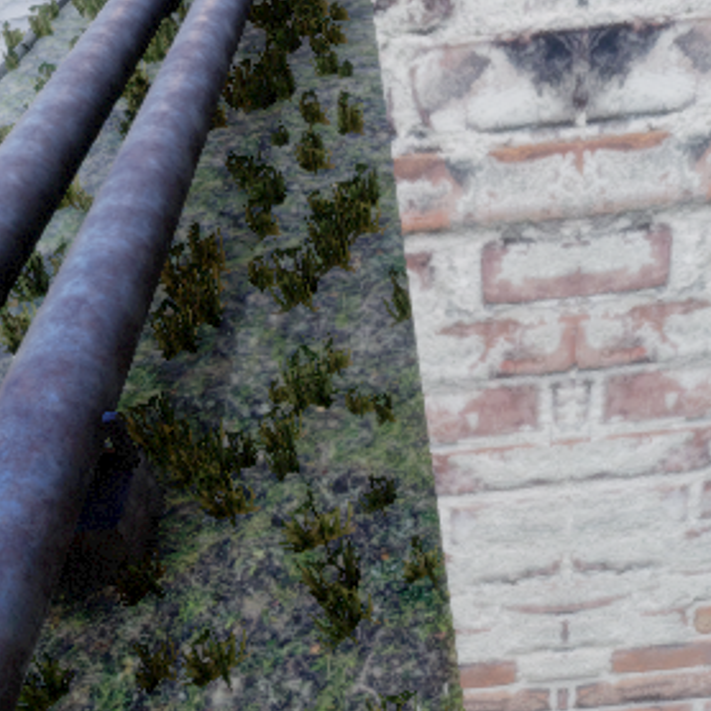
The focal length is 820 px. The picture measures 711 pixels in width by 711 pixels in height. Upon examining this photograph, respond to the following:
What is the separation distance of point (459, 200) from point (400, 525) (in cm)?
377

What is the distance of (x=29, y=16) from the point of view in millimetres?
12008

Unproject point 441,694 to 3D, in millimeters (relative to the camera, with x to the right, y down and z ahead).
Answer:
(440, 1644, 4096)

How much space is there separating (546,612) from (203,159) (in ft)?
24.3

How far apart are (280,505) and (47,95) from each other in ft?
14.1

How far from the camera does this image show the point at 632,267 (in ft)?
4.55

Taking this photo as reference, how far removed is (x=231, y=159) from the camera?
26.7ft

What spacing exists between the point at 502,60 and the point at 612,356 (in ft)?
2.10

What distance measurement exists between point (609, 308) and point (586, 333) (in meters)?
0.07

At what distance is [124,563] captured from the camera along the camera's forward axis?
181 inches

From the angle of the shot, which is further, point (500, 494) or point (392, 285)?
point (392, 285)

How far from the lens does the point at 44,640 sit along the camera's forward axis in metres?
4.70

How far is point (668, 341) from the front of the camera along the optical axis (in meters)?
1.50

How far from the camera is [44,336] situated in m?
4.57

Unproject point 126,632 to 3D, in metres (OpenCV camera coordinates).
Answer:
(-1.21, 1.48, 4.65)

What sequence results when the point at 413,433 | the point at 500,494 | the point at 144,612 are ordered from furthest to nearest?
1. the point at 413,433
2. the point at 144,612
3. the point at 500,494

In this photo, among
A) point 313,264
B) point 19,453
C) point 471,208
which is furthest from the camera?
point 313,264

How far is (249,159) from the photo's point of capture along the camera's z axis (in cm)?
799

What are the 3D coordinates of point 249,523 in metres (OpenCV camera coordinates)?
(-0.61, 0.99, 5.06)

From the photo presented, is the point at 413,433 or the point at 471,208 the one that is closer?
the point at 471,208

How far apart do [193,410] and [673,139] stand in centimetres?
496

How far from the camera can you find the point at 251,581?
4.75 m

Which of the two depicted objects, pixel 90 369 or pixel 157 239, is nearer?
pixel 90 369
